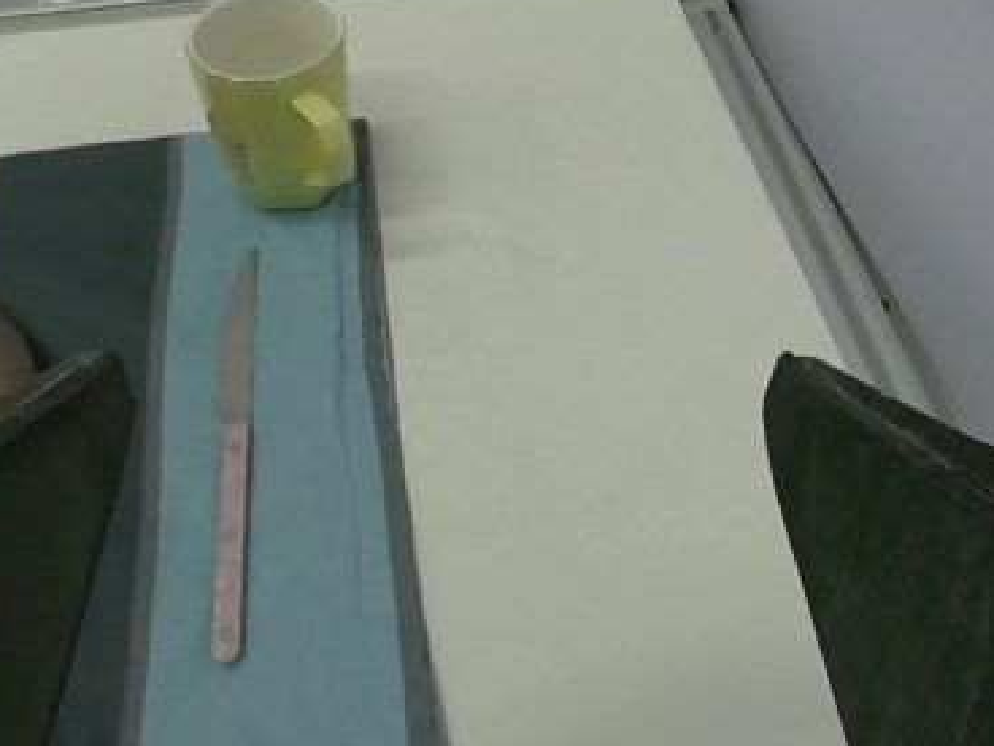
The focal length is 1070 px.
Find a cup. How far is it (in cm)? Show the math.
Pixel: (266, 47)
Opposite edges: (204, 103), (347, 94)
Span in the image = sqrt((347 - 204)^2 + (103 - 94)^2) = 143 px
True span: about 7.5 cm
Depth = focal length * true span / span in the image = 1070 * 7.5 / 143 = 56.1 cm
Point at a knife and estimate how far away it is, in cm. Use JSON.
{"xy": [241, 312], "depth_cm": 57.0}
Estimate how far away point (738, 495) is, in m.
0.490
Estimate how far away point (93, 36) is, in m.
0.745
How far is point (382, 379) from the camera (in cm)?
54.0
